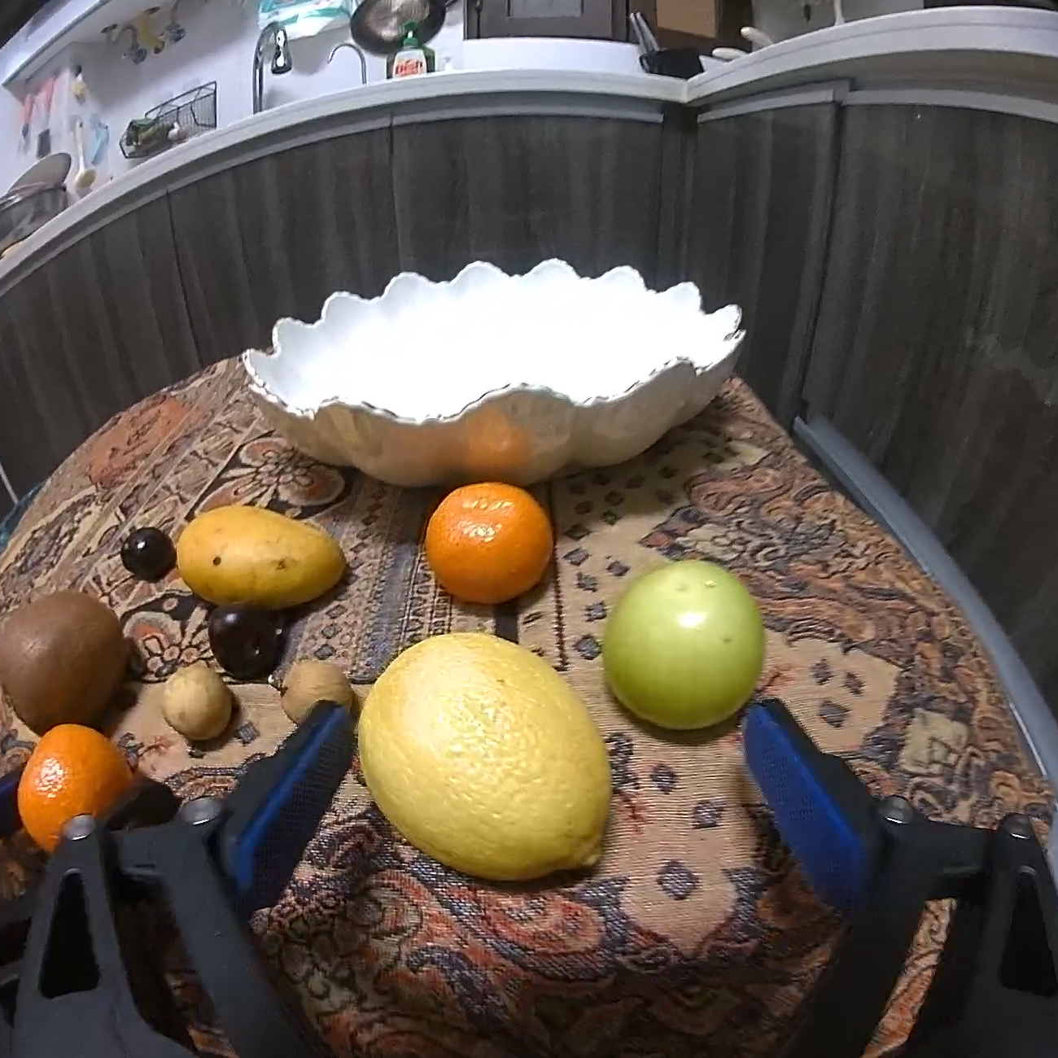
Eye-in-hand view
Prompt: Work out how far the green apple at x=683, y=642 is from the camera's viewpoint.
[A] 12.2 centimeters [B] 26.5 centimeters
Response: A

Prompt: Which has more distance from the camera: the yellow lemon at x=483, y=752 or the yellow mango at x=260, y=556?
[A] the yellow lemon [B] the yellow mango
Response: B

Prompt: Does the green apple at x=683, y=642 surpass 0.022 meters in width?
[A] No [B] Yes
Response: B

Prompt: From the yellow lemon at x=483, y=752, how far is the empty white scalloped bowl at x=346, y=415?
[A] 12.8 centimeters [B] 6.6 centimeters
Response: A

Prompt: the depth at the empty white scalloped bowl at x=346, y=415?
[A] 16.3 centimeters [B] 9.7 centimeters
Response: A

